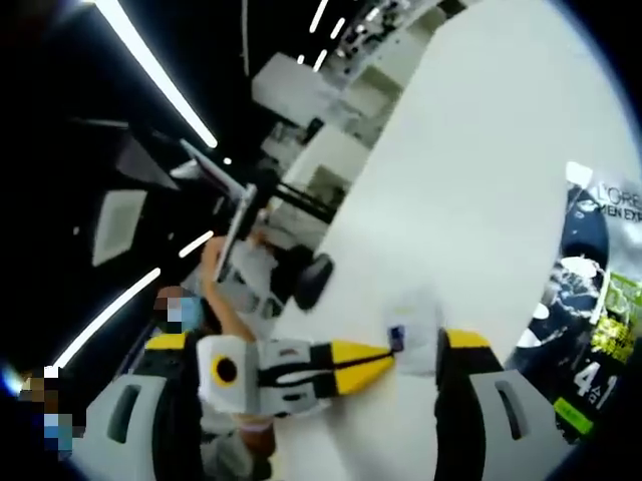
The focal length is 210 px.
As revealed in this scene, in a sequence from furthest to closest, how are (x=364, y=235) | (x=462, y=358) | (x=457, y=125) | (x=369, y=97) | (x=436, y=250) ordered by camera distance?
(x=369, y=97) > (x=364, y=235) > (x=457, y=125) > (x=436, y=250) > (x=462, y=358)

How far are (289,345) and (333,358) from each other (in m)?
0.05

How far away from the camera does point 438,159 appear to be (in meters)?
0.21

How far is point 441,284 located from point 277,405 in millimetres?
179

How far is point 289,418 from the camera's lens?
0.22m

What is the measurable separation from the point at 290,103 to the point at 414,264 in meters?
4.36

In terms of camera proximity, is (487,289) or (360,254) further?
(360,254)

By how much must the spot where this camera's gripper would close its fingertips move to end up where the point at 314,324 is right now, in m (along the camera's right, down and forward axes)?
(-0.016, 0.065, 0.168)

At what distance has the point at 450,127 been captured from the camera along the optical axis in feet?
0.66

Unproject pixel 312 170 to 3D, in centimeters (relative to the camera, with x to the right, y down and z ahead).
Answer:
(-4.8, -63.7, 183.8)

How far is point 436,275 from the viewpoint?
153 mm

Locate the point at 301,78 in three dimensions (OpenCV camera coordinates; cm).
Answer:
(-31.6, -315.6, 322.3)

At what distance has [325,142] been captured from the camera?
1.81m

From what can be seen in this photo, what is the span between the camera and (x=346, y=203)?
408 millimetres

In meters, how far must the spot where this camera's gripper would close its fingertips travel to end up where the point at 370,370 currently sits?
0.06

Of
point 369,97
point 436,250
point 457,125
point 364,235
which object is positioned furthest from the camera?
point 369,97

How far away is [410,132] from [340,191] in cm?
163.4

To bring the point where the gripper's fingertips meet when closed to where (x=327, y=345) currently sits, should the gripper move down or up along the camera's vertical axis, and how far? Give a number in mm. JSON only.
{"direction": "down", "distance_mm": 36}

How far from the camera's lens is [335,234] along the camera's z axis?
38.6 cm

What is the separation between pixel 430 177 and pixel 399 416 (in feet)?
0.77

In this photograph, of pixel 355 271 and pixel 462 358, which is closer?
pixel 462 358

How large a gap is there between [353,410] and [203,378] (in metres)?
0.14

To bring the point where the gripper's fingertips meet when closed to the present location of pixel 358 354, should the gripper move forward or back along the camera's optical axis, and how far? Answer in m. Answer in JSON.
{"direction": "forward", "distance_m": 0.027}

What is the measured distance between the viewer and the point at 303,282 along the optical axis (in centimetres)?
35.5

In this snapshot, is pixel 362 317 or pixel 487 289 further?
pixel 362 317

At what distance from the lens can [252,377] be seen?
16.5 cm

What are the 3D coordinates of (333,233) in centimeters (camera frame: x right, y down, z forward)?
(2.9, -1.5, 39.6)
